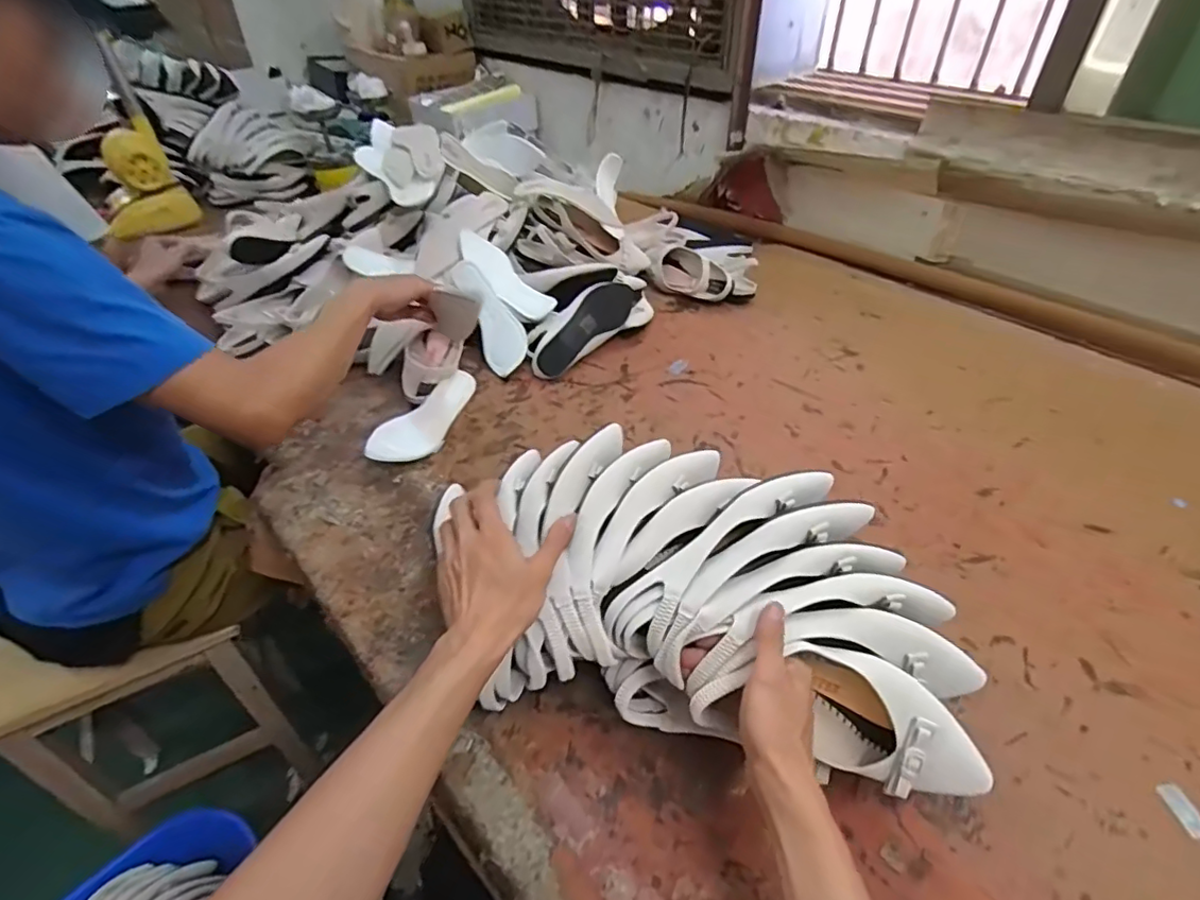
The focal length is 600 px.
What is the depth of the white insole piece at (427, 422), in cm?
87.8
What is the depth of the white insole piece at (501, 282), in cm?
104.4
